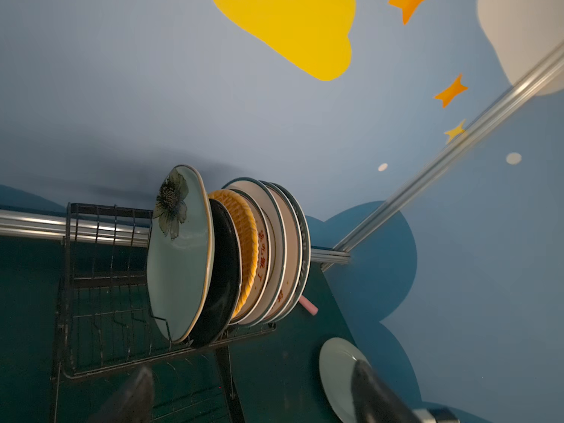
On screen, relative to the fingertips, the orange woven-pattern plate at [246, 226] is higher.
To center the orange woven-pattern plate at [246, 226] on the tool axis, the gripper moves 0.2 in to the left and 2.0 in down.
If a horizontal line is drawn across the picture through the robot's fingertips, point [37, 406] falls below it.
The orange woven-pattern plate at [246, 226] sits 8.9 in from the gripper's fingertips.
